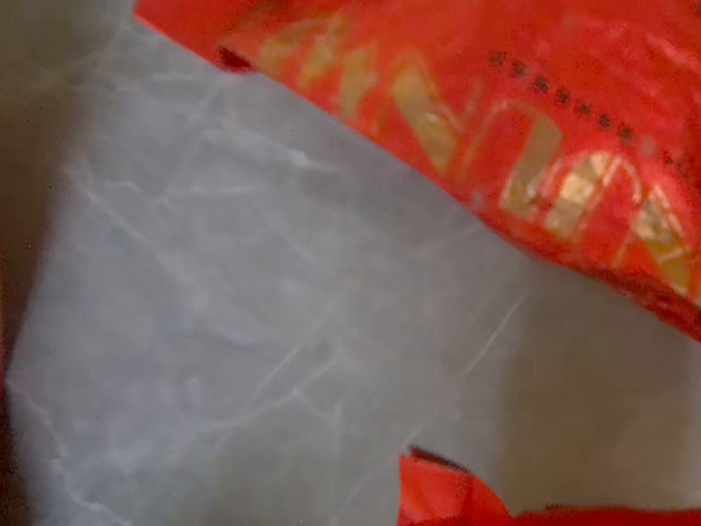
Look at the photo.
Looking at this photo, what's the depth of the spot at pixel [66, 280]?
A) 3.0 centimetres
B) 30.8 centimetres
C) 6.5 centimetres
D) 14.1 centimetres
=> D
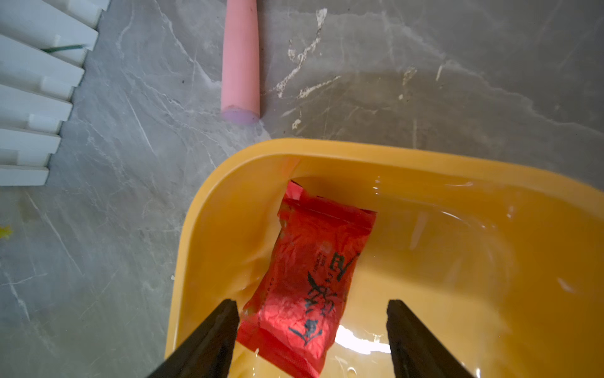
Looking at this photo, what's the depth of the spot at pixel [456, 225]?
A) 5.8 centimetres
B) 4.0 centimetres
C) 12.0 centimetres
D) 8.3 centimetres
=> C
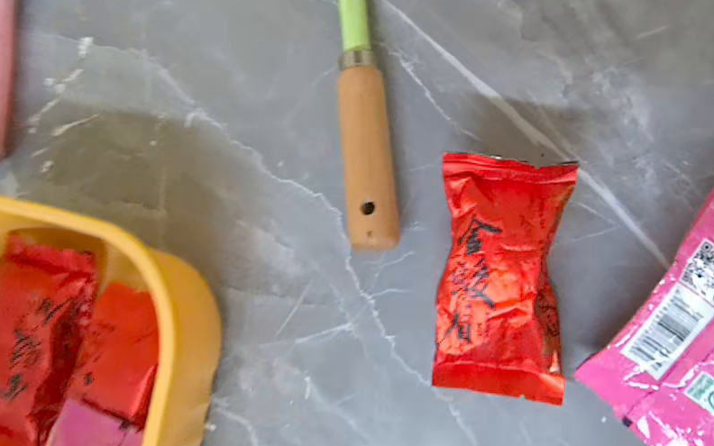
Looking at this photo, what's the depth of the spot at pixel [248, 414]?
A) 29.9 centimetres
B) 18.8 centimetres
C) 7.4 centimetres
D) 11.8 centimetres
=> A
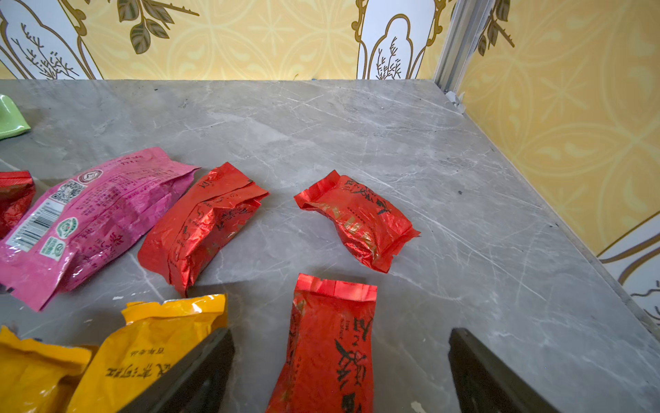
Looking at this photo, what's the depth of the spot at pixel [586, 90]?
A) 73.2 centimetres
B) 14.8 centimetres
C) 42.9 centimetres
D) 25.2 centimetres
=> D
